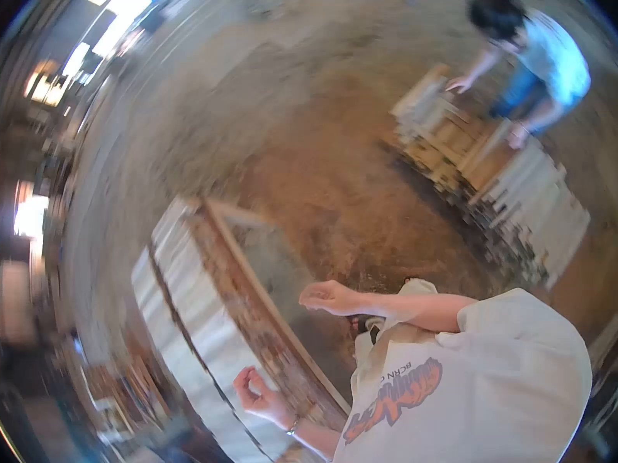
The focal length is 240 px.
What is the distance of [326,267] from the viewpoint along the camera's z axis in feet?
4.77

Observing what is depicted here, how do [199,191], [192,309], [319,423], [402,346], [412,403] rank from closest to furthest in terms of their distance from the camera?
[412,403]
[402,346]
[319,423]
[192,309]
[199,191]

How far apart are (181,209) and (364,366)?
0.81 meters

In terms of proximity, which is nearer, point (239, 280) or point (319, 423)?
point (319, 423)

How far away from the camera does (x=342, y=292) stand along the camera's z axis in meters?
0.47

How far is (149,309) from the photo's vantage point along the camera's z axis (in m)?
0.85

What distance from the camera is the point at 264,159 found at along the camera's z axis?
182.1 centimetres

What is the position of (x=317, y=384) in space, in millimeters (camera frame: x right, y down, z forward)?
(27, 515, 678)

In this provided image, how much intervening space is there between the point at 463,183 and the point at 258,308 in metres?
1.01

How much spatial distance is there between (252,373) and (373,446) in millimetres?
262

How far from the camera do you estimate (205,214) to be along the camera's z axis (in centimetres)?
93.9

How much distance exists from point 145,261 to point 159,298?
0.21m

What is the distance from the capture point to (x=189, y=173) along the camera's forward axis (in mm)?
2047

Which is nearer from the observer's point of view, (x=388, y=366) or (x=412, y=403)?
(x=412, y=403)

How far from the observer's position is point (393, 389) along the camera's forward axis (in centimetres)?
26.5

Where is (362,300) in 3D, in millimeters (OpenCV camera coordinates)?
(107, 136, 451)

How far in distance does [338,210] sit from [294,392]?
43.61 inches

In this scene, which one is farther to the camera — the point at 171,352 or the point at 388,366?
the point at 171,352

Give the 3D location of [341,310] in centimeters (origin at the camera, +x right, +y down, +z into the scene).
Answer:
(6.5, 15.9, 46.0)

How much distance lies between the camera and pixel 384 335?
0.47m

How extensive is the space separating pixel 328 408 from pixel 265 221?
1.32 m

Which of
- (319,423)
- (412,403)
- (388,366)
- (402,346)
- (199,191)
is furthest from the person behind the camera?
(199,191)

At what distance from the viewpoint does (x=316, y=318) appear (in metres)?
1.44
